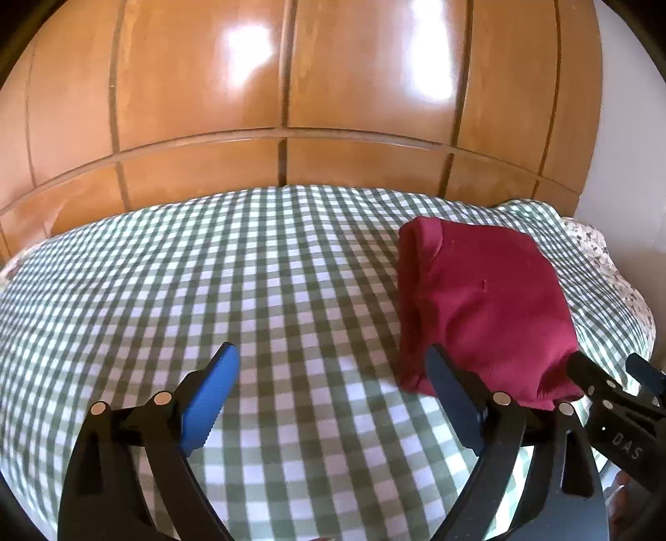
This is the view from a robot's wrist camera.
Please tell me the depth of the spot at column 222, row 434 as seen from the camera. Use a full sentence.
Measured from the camera, the spot at column 222, row 434 is 15.4 centimeters away.
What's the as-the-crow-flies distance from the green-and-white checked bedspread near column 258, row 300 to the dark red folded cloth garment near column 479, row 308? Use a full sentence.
The green-and-white checked bedspread near column 258, row 300 and the dark red folded cloth garment near column 479, row 308 are 22.0 centimeters apart.
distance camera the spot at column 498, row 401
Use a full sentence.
The spot at column 498, row 401 appears at a camera distance of 6.4 centimeters.
